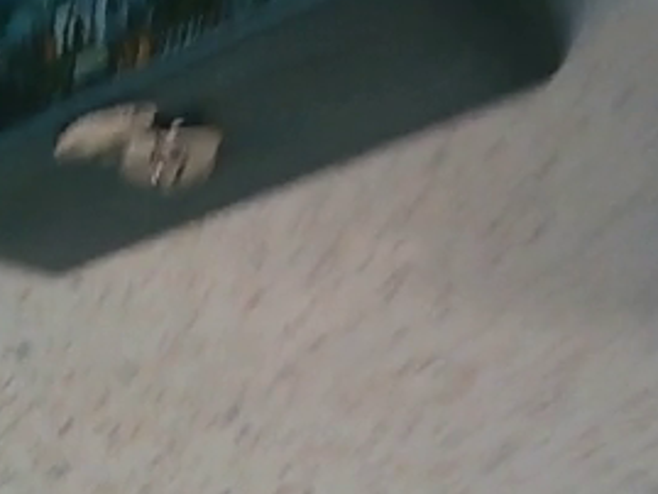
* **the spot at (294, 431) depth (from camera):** 0.24 metres
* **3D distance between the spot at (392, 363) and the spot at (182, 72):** 0.09 metres
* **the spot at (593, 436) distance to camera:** 0.20 metres
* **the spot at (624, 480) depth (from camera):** 0.20 metres
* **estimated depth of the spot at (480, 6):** 0.18 metres
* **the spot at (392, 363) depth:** 0.23 metres
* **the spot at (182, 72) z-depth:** 0.18 metres
